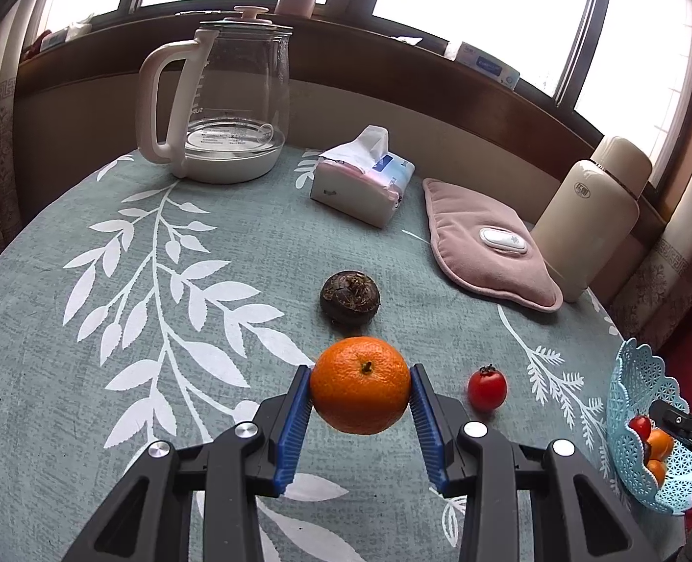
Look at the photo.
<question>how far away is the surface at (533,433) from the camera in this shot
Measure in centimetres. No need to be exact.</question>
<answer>17cm.</answer>
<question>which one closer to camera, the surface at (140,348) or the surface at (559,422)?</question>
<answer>The surface at (140,348).</answer>
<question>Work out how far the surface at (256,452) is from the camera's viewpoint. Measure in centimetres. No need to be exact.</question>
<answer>7cm.</answer>
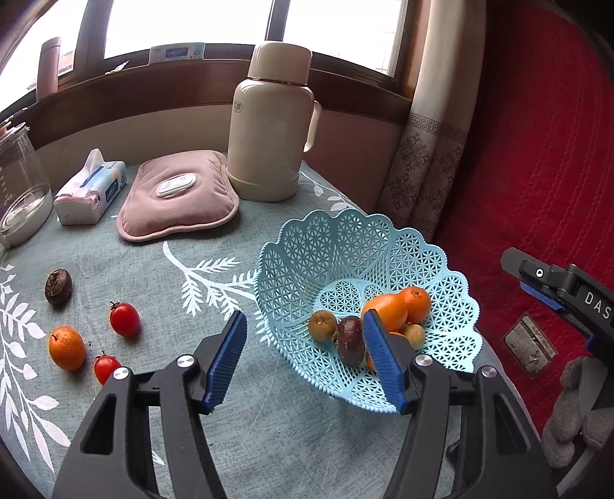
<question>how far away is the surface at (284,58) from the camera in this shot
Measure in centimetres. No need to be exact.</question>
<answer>23cm.</answer>
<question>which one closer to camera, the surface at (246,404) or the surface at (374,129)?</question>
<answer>The surface at (246,404).</answer>
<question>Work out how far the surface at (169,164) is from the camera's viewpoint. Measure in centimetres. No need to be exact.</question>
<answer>31cm.</answer>
